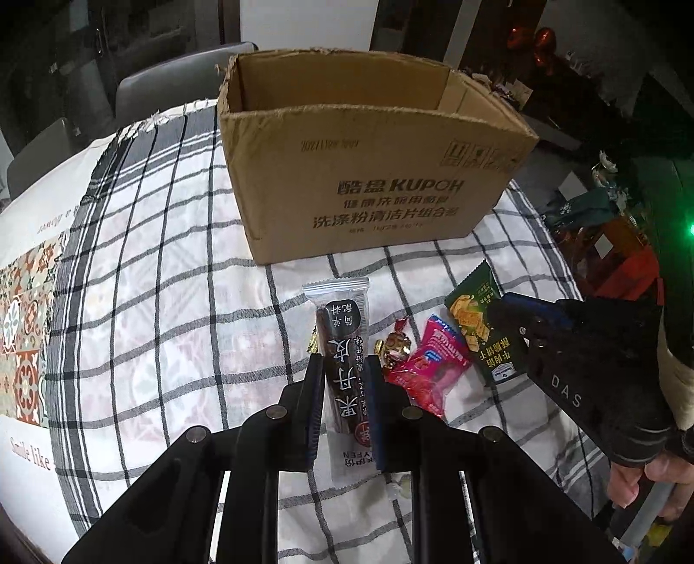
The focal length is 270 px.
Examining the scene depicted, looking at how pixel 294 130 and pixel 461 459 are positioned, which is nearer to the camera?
pixel 461 459

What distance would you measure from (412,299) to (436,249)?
6.9cm

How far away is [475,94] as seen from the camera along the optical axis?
192 mm

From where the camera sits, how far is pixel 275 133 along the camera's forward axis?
11.5cm

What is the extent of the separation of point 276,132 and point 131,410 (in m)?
0.246

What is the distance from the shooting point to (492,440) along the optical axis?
62 millimetres

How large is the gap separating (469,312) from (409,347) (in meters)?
0.057

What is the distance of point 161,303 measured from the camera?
210 mm

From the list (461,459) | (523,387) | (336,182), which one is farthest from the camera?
(523,387)

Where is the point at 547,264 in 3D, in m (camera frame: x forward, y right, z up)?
(0.286, 0.278, 0.041)

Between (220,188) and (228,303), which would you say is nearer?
(228,303)

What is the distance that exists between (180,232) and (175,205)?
48 millimetres

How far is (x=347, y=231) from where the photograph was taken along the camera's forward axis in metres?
0.217

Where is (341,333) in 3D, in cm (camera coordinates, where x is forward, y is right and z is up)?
(12.4, -0.1, -1.8)

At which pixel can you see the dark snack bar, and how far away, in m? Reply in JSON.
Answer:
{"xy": [342, 347], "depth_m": 0.122}

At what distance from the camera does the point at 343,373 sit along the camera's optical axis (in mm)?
116

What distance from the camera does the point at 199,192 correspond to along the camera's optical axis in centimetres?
27.1

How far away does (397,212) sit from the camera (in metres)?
0.209
